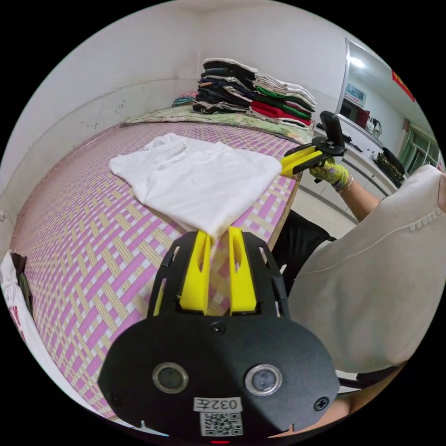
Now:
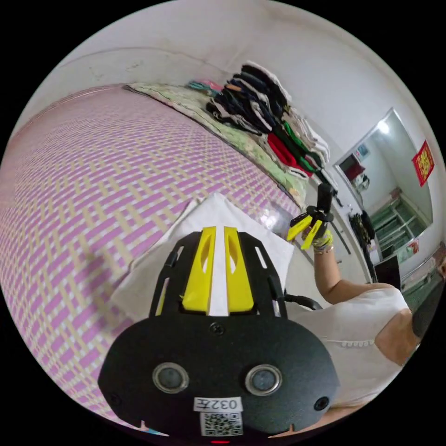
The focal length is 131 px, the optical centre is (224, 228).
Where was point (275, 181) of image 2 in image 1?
[271, 133]
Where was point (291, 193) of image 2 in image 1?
[290, 136]
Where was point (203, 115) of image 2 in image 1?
[194, 115]
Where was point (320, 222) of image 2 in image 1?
moved
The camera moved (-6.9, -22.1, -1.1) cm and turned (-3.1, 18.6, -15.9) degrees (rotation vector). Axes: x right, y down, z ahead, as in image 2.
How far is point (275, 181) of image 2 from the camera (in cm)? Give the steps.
Match in image 1: (271, 133)
Lens distortion: too large to triangulate
Depth ~ 59.8 cm
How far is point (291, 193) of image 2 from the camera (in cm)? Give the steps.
Match in image 1: (290, 136)
Lens distortion: too large to triangulate
Depth ~ 58.5 cm
